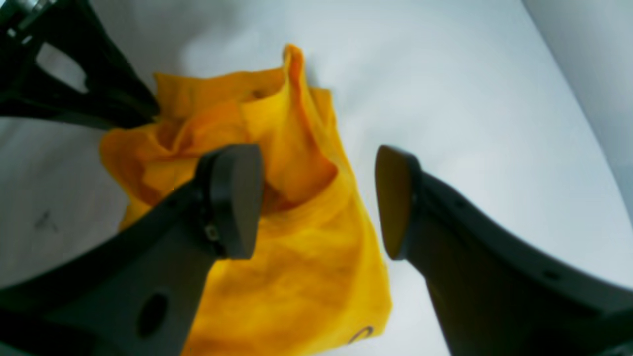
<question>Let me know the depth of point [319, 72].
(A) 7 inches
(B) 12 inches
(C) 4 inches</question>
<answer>B</answer>
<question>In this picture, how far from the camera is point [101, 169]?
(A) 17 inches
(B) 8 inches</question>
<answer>B</answer>
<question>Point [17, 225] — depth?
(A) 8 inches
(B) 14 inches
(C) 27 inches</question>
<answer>A</answer>
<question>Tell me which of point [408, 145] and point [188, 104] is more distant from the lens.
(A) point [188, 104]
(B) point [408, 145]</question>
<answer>B</answer>
